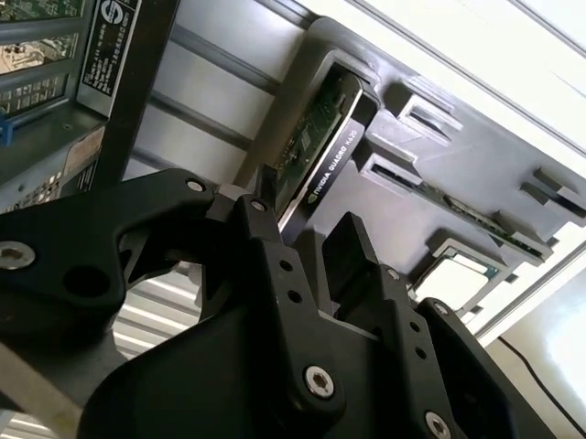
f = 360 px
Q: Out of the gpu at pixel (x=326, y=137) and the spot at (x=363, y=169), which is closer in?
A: Looking at the gpu at pixel (x=326, y=137) and the spot at (x=363, y=169), what sits nearer the lens is the gpu at pixel (x=326, y=137).
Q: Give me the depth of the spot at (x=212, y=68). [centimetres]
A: The distance between the camera and the spot at (x=212, y=68) comes out to 20.4 centimeters.
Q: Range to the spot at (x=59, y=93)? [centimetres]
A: The range from the camera to the spot at (x=59, y=93) is 18.0 centimeters.
